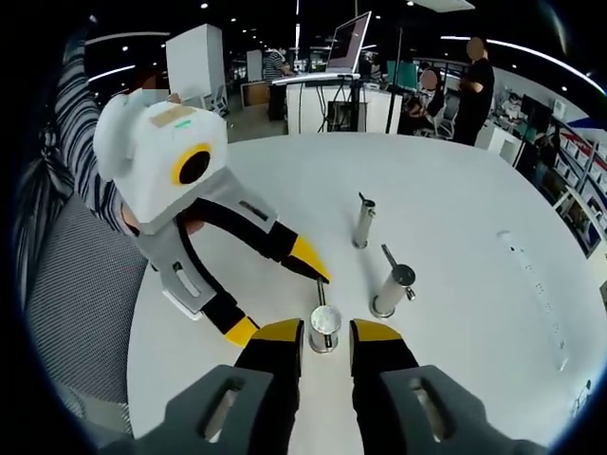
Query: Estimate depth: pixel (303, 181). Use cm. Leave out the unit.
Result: 33.8
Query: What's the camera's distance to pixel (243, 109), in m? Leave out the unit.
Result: 4.115
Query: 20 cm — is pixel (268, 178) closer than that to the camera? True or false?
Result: false
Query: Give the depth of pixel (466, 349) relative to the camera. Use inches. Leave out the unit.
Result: 5.4
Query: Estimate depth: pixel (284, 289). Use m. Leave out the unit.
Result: 0.198
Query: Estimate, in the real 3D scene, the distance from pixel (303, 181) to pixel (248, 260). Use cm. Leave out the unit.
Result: 17.6
